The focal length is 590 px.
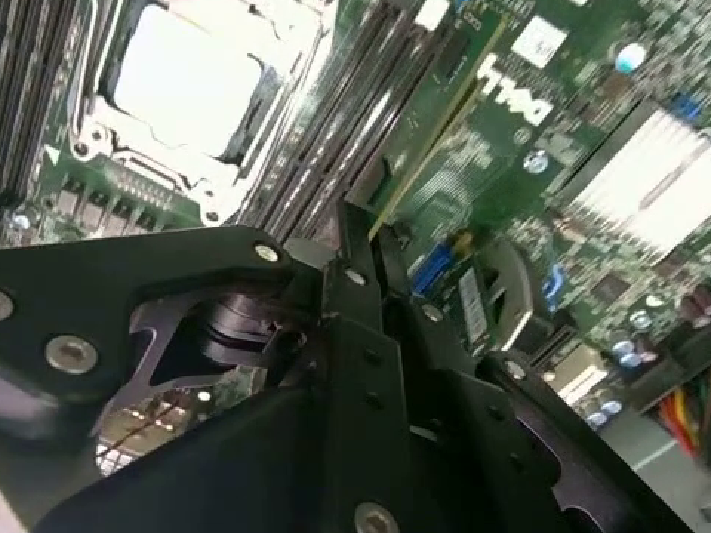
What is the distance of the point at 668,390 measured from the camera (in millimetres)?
244

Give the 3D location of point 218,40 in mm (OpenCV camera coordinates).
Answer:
(-45, -74, 190)

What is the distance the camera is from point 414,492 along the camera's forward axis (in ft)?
0.237

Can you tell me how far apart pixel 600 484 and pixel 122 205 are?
19.9 centimetres

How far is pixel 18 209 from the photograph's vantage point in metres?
0.231

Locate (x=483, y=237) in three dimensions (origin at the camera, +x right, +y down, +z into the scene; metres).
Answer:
(0.050, -0.011, 0.234)

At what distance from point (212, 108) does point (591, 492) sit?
0.164 m

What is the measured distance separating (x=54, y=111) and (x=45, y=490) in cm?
18.7

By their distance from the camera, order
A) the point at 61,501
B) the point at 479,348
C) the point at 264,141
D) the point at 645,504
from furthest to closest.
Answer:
the point at 264,141 → the point at 479,348 → the point at 645,504 → the point at 61,501

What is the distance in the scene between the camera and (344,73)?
199mm

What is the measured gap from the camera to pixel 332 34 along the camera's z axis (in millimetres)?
192

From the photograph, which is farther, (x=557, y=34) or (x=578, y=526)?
(x=557, y=34)

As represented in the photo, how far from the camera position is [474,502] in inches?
3.20

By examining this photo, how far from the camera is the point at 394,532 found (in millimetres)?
66

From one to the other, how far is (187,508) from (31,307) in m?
0.034

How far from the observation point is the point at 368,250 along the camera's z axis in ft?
0.478

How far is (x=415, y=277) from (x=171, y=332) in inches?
6.01

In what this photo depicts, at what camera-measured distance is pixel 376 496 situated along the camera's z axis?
2.72 inches

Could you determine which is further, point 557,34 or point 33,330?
point 557,34

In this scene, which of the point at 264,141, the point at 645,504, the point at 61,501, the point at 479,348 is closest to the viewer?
the point at 61,501

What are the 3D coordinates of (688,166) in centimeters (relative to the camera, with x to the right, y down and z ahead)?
(11.0, -3.3, 20.0)

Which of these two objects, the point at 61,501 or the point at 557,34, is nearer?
the point at 61,501

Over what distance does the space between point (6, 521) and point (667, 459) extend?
260 millimetres
